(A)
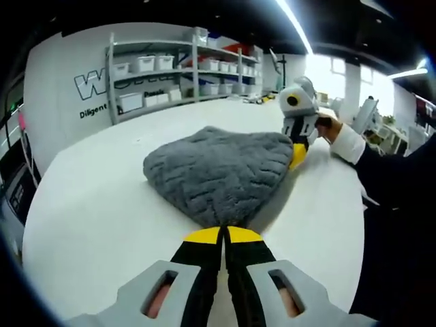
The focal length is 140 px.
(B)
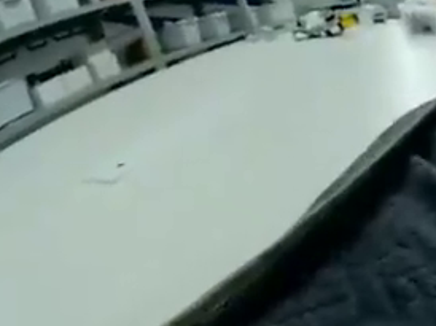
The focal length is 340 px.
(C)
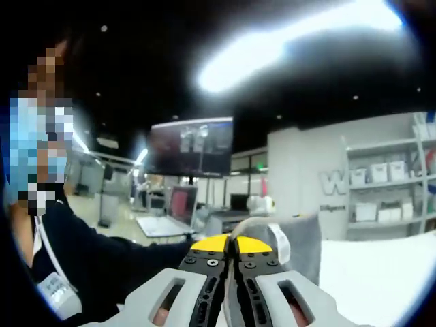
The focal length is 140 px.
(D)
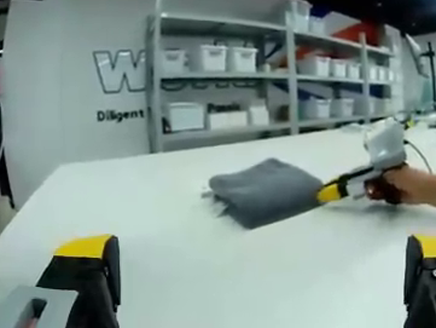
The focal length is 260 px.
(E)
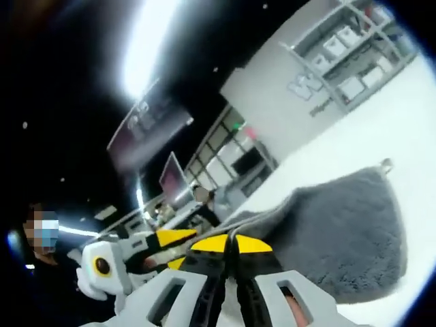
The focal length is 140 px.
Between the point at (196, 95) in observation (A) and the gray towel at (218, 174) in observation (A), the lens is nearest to the gray towel at (218, 174) in observation (A).
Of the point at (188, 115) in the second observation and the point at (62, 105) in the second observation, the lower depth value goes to the point at (188, 115) in the second observation.
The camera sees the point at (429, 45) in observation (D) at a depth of 4.9 feet.
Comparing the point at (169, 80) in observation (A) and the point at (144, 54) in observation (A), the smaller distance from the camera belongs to the point at (144, 54) in observation (A).
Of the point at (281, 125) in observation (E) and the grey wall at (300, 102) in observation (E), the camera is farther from the point at (281, 125) in observation (E).
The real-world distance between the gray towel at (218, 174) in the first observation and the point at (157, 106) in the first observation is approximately 7.9 feet.
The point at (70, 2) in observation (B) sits 6.3 feet from the camera.
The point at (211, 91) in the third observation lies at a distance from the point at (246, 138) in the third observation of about 6.0 feet.
